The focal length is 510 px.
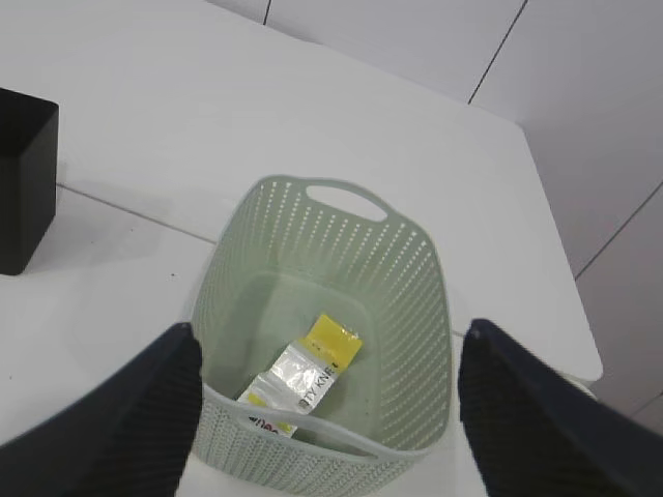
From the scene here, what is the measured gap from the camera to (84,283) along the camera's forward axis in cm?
37.0

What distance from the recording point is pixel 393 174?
638mm

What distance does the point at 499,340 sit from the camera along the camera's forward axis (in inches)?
4.09

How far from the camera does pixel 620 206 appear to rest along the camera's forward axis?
0.975 m

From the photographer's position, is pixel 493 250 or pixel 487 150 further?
pixel 487 150

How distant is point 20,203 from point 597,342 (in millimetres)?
1228

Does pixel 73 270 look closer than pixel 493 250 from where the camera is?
Yes

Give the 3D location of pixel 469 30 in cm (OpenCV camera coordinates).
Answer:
(22.3, -32.3, 83.6)

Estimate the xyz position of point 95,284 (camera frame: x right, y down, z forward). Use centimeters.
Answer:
(-17.3, 4.1, 37.2)

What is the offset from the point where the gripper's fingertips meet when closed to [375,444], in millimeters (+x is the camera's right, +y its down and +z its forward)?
(21, 75, 115)

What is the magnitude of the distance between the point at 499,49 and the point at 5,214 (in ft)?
2.522

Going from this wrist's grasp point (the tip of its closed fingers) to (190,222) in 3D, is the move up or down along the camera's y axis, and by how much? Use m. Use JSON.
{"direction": "up", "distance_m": 0.031}

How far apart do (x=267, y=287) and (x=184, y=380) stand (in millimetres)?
318

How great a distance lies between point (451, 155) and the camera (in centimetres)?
73.5

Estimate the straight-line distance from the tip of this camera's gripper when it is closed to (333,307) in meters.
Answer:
0.312

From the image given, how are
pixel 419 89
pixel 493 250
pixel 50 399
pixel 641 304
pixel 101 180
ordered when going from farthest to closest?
pixel 641 304, pixel 419 89, pixel 493 250, pixel 101 180, pixel 50 399

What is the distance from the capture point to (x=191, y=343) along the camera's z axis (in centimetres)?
10.8

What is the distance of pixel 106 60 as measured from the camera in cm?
62.3

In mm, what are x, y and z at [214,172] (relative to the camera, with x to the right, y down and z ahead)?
(-122, -57, 524)

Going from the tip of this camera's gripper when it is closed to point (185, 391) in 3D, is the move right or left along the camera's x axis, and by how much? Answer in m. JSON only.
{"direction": "left", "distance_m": 0.029}

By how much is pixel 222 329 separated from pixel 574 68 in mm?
749

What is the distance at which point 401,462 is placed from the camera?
0.249m

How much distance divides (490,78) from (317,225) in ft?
1.949

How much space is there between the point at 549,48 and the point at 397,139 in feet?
1.070

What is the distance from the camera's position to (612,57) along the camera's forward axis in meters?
0.819

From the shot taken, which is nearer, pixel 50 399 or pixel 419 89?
pixel 50 399

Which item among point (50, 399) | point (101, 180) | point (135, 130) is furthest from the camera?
point (135, 130)
